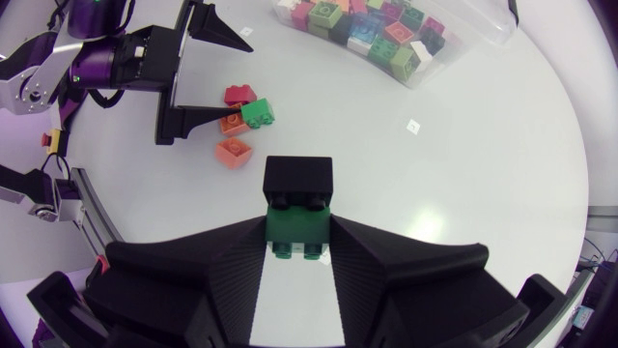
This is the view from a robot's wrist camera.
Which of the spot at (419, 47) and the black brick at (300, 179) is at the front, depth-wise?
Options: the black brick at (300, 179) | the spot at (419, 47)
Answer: the black brick at (300, 179)
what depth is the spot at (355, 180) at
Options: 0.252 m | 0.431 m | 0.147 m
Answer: 0.252 m
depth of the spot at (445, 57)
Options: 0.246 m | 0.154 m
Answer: 0.154 m
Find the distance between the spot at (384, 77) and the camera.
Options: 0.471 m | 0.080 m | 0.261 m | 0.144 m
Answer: 0.261 m
